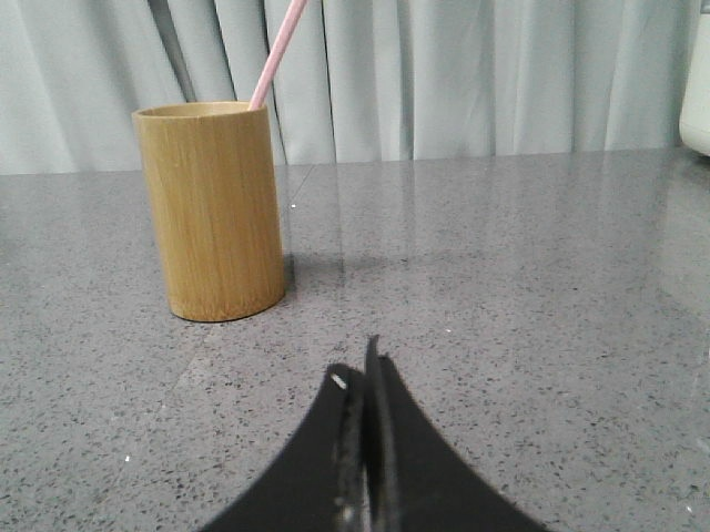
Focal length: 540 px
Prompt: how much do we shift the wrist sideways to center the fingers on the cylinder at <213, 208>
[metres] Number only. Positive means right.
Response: -0.087

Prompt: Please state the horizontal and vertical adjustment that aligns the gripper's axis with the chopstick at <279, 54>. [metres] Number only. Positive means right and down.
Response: (-0.048, -0.067)

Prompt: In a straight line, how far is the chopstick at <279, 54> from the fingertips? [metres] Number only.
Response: 0.264

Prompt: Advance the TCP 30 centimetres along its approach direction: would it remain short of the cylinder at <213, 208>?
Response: No

